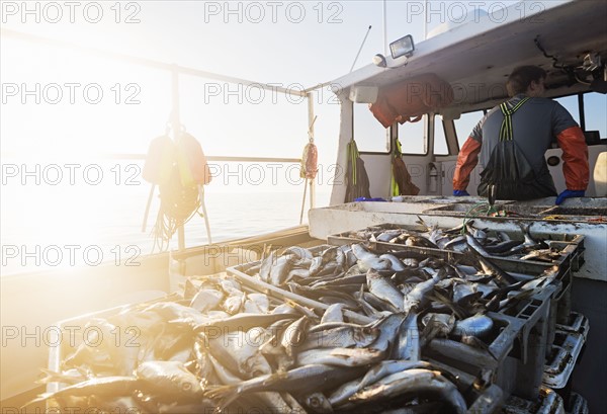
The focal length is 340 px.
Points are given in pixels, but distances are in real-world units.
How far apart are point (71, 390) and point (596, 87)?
28.0ft

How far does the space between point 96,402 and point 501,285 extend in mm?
2487

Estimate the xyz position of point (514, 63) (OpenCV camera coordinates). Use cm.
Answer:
(383, -261, 625)

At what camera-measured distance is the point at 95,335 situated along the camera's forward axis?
6.82 feet

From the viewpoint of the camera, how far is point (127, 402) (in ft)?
5.15

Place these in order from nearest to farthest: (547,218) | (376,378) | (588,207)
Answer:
1. (376,378)
2. (547,218)
3. (588,207)

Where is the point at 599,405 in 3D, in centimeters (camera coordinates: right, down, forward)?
(247, 165, 287)

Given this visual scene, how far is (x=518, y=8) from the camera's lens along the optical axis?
4.45 meters

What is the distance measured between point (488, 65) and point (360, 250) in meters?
5.23

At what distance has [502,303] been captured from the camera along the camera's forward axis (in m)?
2.06

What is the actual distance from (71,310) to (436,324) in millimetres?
4064

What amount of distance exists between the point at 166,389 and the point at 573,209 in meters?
4.69

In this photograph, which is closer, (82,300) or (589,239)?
(589,239)

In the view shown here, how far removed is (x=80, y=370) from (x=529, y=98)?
557 cm

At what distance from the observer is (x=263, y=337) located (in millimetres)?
1874

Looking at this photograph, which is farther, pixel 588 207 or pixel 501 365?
pixel 588 207

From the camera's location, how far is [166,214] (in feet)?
17.5

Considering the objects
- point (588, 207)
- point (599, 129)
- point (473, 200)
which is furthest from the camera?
point (599, 129)

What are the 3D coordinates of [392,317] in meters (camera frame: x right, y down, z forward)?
(0.47, 0.58, 1.82)

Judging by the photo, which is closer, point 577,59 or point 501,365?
point 501,365

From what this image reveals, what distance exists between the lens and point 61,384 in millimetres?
1718

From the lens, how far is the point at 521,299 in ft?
6.70

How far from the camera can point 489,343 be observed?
5.65 ft
